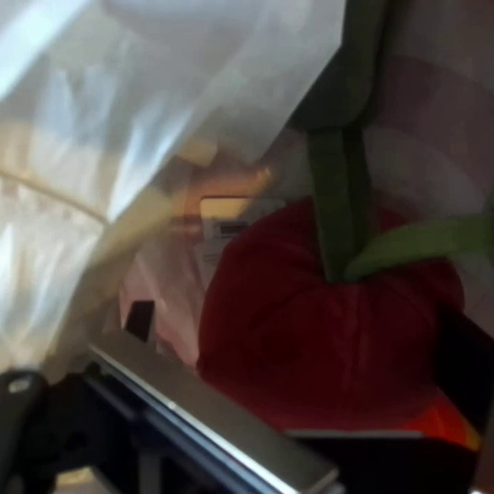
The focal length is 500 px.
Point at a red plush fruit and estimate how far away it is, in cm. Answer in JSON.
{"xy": [331, 322], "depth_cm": 14.6}
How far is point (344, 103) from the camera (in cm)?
13.9
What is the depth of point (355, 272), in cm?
14.8
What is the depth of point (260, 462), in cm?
7.5
